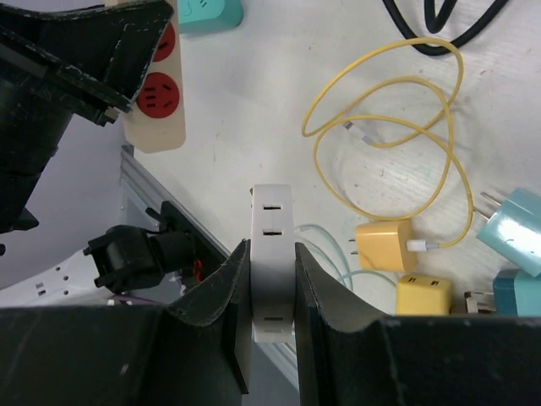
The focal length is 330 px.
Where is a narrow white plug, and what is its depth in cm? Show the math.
Pixel: (272, 212)
Edges: (272, 184), (272, 342)
Span in pixels = 342 - 184 = 158 px
True span ≈ 6.6 cm
Distance = focal length * true span / span in pixels = 330 * 6.6 / 158 = 13.8 cm
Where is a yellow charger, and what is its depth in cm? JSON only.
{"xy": [385, 245], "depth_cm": 27.9}
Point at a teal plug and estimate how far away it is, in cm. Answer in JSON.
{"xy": [517, 229], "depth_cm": 20.8}
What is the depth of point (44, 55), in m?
0.193
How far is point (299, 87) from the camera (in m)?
0.348
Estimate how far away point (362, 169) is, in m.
0.313
